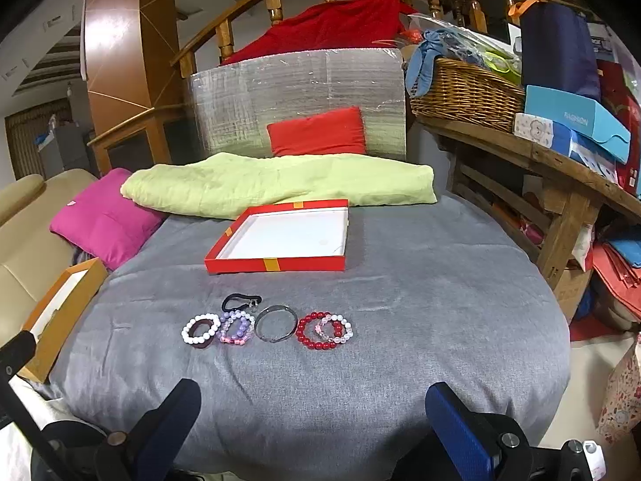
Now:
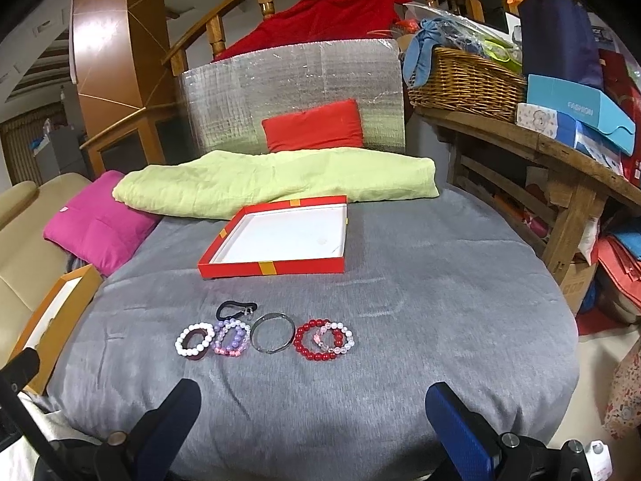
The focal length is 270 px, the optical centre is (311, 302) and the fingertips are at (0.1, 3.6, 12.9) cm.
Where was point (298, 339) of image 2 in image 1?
[300, 329]
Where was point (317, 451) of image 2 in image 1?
[316, 436]
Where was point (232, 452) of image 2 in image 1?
[234, 437]
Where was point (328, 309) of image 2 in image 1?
[329, 303]
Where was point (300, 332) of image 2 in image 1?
[303, 323]
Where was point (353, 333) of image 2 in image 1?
[352, 325]
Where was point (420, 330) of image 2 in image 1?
[416, 324]
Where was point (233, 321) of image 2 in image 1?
[239, 312]
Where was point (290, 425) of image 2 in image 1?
[291, 411]
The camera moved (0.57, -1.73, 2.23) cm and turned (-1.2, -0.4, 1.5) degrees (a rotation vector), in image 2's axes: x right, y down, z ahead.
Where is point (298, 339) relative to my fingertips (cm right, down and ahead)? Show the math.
In image 1: (300, 329)
Lens distortion: small
Without the rotation = (300, 329) rotated by (1.2, 0.4, -1.5) degrees = (303, 324)
Disparity in y = 324 - 339 = -15 px
Pixels from centre = 324 - 302 = 22 px
Depth = (focal length * move down - pixels from centre * move ahead) / disparity = (270 * (-1.73) - 22 * 2.23) / (-15) = (-467.1 - 49.06) / (-15) = -516.16 / (-15) = 34.4 cm
Right of the camera = (x - centre x) * depth / focal length = (298 - 311) * 34.4 / 270 = -1.7 cm
Down from the camera = (y - centre y) * depth / focal length = (339 - 302) * 34.4 / 270 = 4.7 cm
Offset = (right, down, depth) - fingertips = (-1.7, 4.7, 34.4) - (0.1, 3.6, 12.9) = (-1.8, 1.1, 21.5) cm
Between the fingers? no
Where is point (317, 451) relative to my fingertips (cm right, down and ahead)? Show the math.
In image 1: (316, 436)
Lens distortion: too large to triangulate
Depth by eye ≈ 28.3 cm
Right of the camera ≈ 0.7 cm
Down from the camera ≈ 17.5 cm
Offset = (right, down, depth) - fingertips = (0.7, 17.5, 28.3) - (0.1, 3.6, 12.9) = (0.6, 13.9, 15.4) cm
Between the fingers? no
